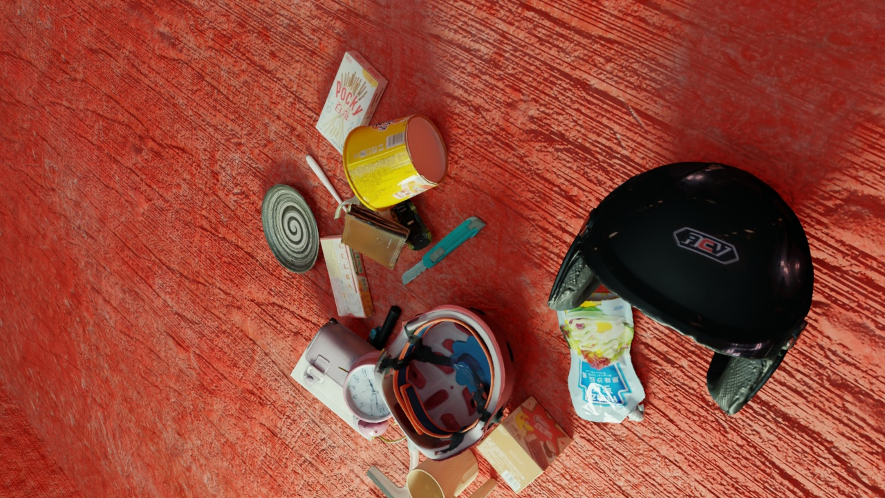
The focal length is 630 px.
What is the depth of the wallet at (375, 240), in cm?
101.5
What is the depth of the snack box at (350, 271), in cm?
117.6
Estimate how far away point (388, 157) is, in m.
0.899
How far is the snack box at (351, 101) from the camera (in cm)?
105.4
